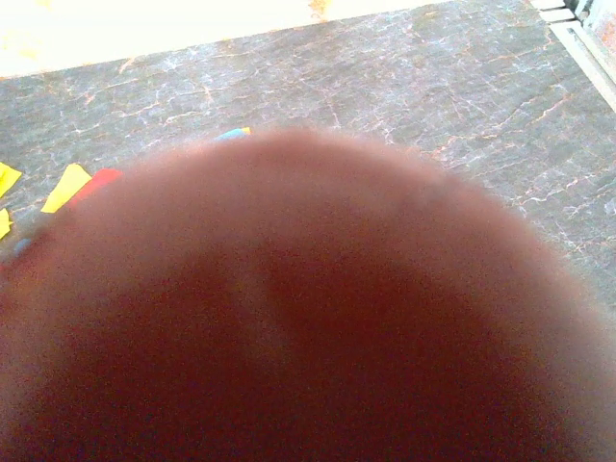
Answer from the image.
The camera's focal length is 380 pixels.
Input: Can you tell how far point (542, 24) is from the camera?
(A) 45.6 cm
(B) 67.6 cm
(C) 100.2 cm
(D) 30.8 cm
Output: (A)
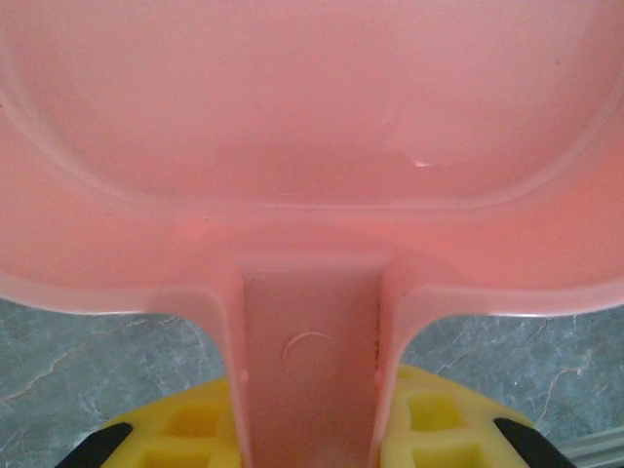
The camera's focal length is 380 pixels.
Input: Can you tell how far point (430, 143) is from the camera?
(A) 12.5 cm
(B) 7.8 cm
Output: (B)
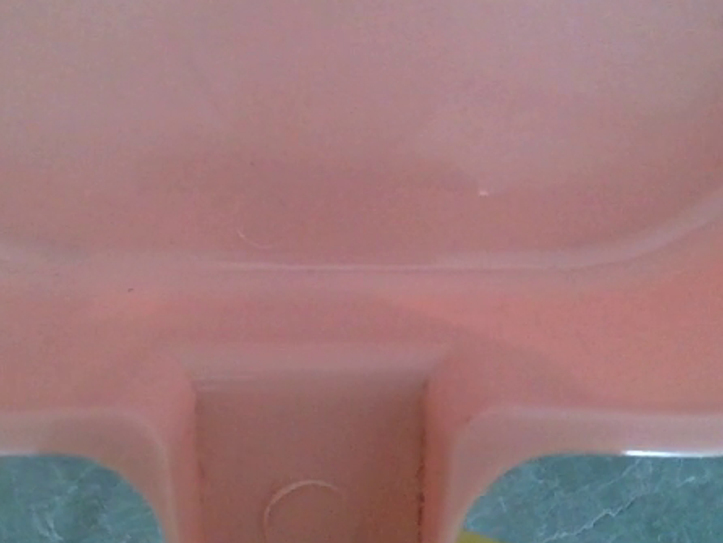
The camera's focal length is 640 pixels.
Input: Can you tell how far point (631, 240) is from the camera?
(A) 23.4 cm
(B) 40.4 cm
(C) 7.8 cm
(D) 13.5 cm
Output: (C)
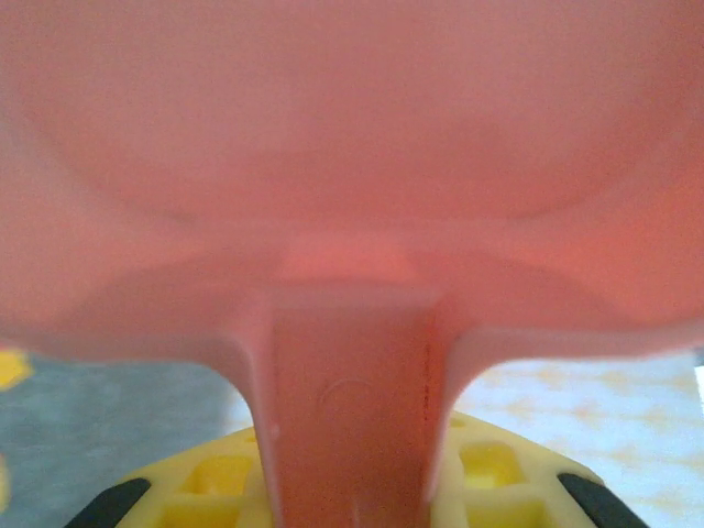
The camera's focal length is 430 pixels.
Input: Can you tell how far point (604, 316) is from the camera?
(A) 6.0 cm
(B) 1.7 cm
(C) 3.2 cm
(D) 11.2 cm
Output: (A)
